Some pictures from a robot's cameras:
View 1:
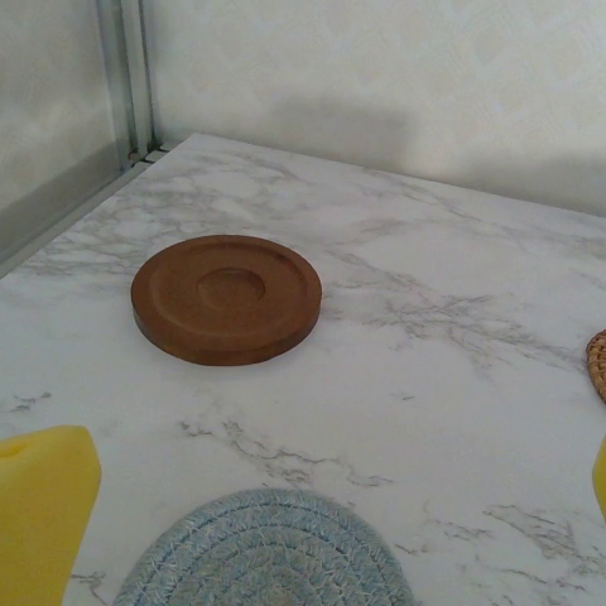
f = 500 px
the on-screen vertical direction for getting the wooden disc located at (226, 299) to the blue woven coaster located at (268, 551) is down
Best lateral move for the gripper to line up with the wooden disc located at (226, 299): left.
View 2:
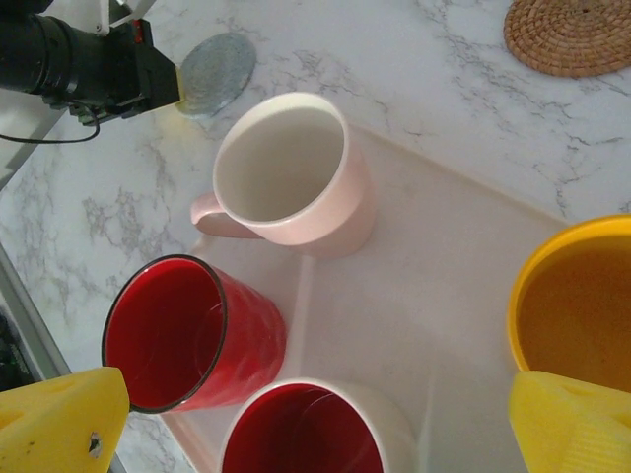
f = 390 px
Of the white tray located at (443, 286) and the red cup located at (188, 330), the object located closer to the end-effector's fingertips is the white tray.
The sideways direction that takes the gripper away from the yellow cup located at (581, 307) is left.
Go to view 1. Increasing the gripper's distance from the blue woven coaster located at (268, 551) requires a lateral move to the right.
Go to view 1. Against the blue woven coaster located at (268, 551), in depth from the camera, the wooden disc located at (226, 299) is farther.
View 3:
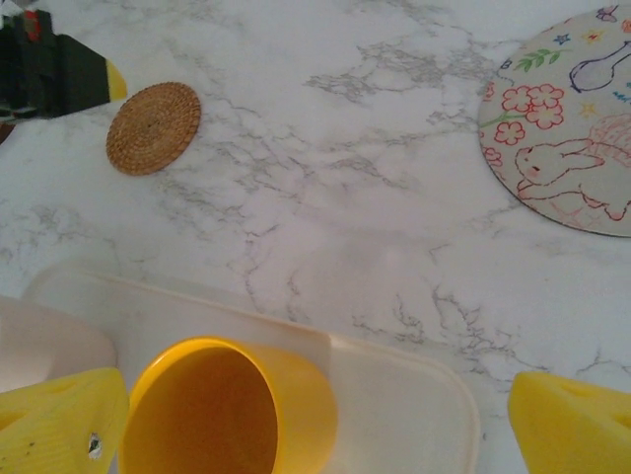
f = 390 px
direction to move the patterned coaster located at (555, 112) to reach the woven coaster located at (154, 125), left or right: left
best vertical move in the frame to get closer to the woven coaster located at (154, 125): up
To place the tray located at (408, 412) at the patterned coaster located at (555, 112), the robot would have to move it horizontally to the right in the image.
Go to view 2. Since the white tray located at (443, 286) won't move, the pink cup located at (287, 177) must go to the right in the image to meet it.
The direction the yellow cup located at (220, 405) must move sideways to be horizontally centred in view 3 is right.
